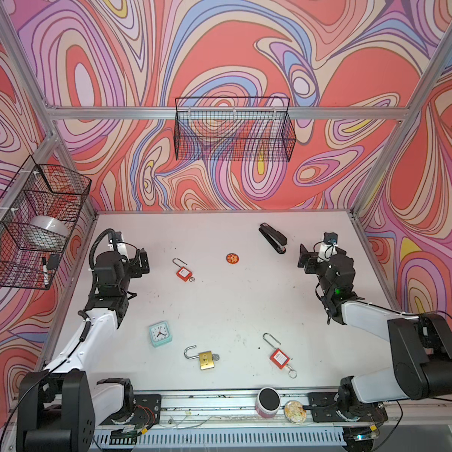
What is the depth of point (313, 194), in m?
1.234
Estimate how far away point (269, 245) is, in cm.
112.2
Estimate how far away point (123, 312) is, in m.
0.640
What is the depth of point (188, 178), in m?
1.153
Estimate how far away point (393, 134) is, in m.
1.004
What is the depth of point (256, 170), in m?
1.136
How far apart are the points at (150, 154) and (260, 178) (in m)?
0.461
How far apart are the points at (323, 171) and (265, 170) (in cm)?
23.9
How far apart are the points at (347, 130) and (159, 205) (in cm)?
81.4
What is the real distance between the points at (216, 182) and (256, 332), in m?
0.619
